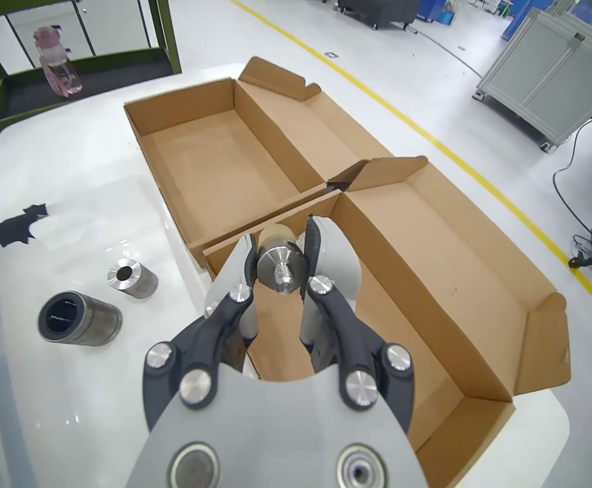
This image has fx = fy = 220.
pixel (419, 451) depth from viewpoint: 0.23m
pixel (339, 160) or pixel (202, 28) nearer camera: pixel (339, 160)
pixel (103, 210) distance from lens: 0.33m
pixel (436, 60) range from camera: 2.42m
